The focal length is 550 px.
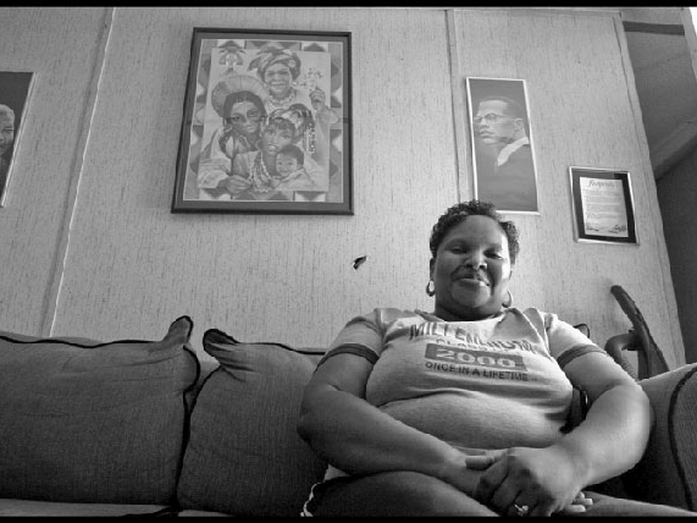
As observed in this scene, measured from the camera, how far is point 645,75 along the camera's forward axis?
290cm

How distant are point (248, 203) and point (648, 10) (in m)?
1.98

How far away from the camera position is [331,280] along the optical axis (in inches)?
78.9

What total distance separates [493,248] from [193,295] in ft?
3.65

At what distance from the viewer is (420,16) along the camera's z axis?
243 centimetres

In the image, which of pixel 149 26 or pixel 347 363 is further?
pixel 149 26

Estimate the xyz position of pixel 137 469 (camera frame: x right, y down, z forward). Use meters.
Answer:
(-0.45, 0.44, 1.16)

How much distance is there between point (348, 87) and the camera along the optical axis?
227 centimetres

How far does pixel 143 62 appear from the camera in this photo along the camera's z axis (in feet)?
7.56

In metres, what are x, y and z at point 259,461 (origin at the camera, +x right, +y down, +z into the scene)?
(-0.19, 0.42, 1.17)

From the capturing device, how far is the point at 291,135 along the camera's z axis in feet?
7.13

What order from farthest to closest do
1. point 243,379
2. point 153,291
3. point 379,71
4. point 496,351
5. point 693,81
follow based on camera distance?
point 693,81, point 379,71, point 153,291, point 243,379, point 496,351

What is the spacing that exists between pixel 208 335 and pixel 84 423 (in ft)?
1.11

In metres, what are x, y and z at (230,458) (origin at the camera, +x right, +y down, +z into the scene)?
(-0.25, 0.42, 1.18)

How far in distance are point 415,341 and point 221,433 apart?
0.48 meters

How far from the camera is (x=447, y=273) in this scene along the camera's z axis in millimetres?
1321

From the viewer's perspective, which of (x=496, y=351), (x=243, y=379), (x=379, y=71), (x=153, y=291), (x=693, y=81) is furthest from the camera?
(x=693, y=81)

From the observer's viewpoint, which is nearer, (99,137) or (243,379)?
(243,379)

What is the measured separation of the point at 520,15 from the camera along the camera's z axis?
247 centimetres

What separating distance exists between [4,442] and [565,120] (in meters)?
2.20

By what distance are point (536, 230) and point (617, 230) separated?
321 millimetres

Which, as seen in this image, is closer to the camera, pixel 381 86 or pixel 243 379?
pixel 243 379

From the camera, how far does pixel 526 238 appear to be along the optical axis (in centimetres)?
210
